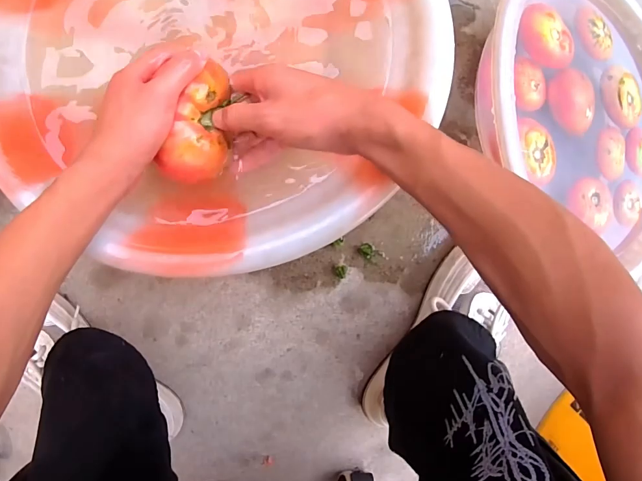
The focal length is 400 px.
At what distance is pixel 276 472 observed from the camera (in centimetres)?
49.3

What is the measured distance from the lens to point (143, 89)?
24.1 centimetres

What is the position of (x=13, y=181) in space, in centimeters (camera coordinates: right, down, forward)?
(-22.4, -5.1, 23.1)

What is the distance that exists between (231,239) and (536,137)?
31.2 centimetres

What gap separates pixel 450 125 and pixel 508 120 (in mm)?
126

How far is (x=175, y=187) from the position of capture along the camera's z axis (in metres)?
0.317

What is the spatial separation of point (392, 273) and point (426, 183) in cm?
22.2

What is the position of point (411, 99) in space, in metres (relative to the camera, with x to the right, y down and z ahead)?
(0.076, -0.113, 0.303)

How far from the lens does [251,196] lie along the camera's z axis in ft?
1.093

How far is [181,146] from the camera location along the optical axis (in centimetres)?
27.8

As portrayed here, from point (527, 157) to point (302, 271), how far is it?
266 millimetres

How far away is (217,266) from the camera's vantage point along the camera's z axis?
28.3 centimetres

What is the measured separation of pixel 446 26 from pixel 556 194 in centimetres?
22.8

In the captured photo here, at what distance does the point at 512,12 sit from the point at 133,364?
0.453 meters

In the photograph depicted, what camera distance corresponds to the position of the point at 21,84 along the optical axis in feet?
0.815

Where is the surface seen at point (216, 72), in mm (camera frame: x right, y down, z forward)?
(-75, -132, 283)

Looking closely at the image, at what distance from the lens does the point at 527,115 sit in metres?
0.366

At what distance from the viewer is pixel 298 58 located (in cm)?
30.5
